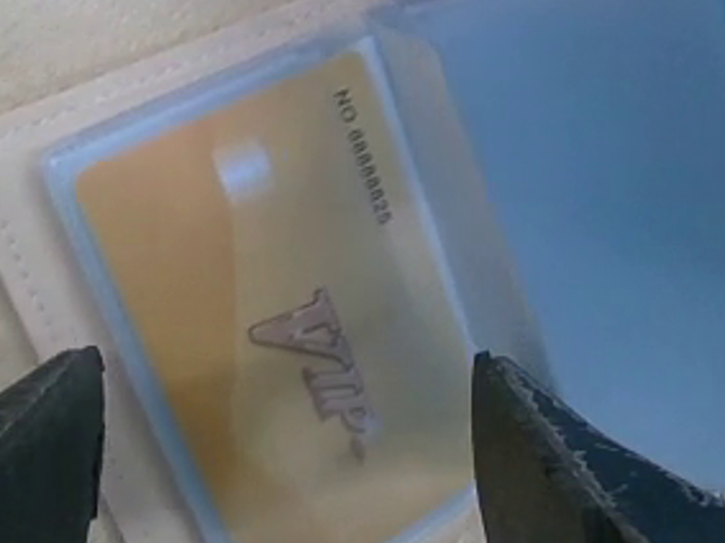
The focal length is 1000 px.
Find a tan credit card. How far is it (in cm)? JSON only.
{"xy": [262, 234], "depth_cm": 17.1}
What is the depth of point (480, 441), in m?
0.14
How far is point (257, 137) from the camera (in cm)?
16.6
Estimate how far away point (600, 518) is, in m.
0.09
